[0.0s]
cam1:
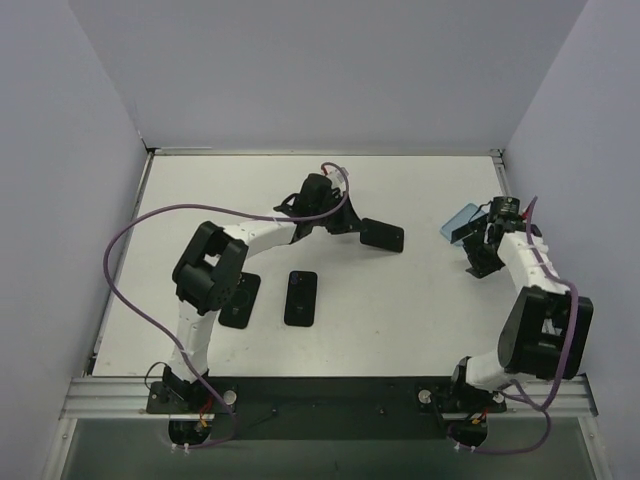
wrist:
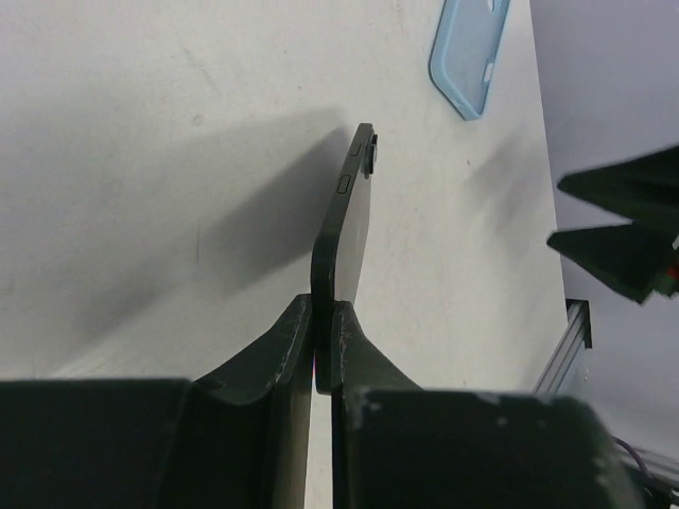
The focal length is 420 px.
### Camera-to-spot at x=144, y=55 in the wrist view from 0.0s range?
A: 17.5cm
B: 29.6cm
A

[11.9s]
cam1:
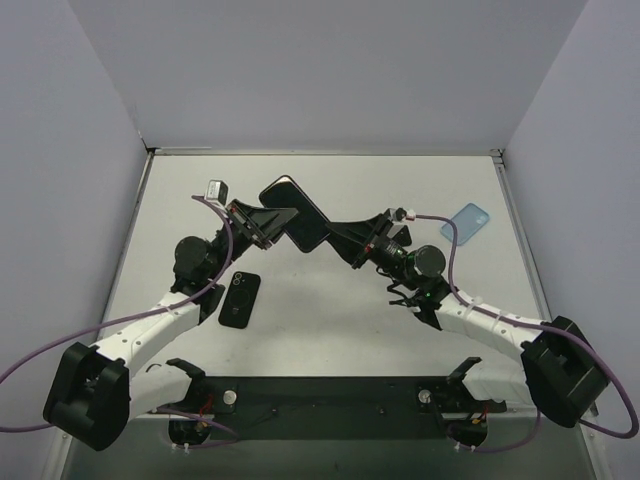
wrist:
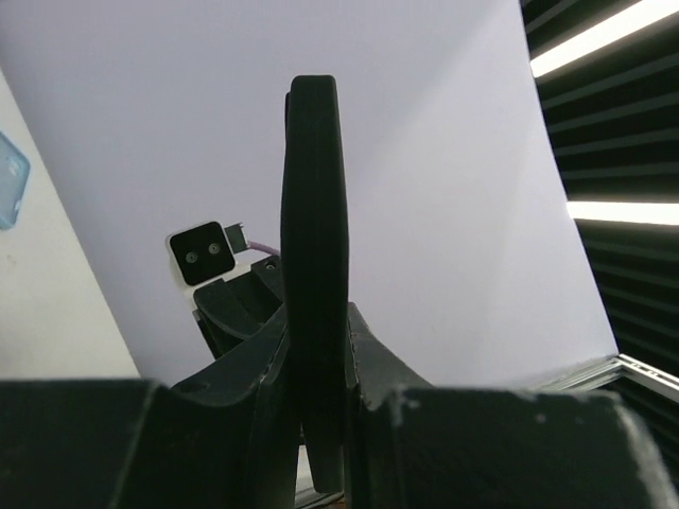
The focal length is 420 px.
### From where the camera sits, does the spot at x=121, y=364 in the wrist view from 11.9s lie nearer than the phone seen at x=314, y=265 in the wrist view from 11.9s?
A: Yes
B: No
B

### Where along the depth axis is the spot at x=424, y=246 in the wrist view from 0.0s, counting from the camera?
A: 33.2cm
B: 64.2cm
A

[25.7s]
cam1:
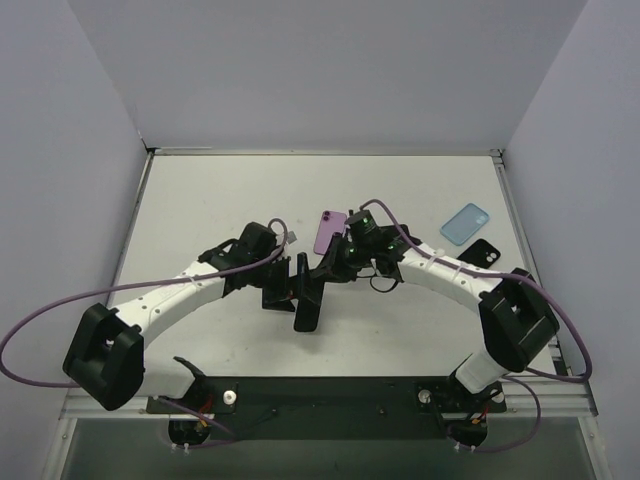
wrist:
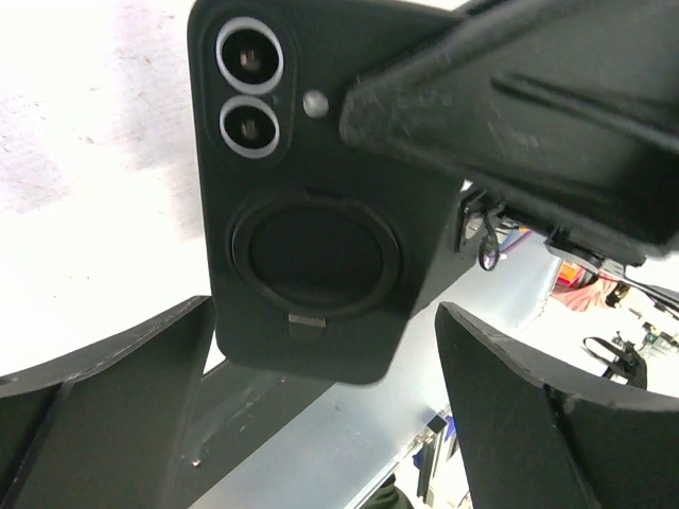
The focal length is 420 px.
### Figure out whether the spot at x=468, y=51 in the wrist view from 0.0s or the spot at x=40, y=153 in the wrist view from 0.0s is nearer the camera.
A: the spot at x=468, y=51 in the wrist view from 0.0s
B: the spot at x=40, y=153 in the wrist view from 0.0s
B

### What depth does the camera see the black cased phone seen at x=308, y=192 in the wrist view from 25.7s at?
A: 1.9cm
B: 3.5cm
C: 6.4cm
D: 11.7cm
D

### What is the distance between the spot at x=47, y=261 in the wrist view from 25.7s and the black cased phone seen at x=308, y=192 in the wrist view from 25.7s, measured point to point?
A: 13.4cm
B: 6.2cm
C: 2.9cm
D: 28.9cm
A

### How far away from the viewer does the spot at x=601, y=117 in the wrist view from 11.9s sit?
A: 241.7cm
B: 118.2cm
A

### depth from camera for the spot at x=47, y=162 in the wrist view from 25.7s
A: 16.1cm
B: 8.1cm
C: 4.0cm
A

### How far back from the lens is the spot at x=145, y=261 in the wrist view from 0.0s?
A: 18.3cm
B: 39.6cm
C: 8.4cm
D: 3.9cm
A

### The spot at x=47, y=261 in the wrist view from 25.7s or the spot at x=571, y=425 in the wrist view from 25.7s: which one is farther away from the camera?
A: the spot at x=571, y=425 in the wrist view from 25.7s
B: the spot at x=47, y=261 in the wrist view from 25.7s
B

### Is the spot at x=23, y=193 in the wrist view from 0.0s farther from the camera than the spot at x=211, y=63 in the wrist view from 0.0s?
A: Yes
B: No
B

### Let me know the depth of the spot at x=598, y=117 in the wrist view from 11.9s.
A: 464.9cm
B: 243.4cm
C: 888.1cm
B

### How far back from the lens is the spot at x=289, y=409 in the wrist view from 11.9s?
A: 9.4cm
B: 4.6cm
A

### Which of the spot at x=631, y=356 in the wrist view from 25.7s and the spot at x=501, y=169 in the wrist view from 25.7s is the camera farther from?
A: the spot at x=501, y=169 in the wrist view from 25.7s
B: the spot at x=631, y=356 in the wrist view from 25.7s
B

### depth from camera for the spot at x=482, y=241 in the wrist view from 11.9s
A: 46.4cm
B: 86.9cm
B

